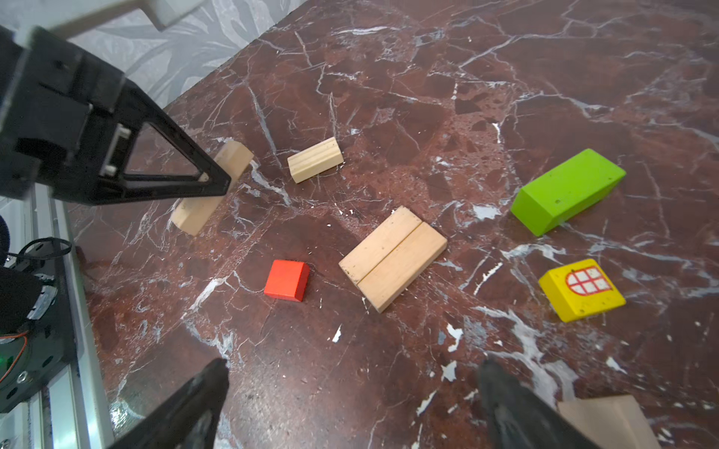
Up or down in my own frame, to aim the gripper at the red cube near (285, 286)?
down
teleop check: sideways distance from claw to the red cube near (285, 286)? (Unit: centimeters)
left by 5.2
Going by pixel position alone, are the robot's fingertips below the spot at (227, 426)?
No.
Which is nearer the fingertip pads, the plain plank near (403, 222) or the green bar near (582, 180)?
plain plank
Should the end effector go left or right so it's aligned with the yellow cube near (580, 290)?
right
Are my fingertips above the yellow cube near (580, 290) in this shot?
No.
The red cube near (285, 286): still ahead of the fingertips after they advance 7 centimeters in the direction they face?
Yes.
